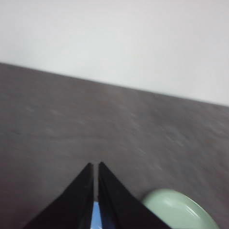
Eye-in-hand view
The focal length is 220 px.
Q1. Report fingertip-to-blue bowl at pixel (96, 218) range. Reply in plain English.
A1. Straight-line range from the fingertips to the blue bowl at pixel (96, 218): 33.1 cm.

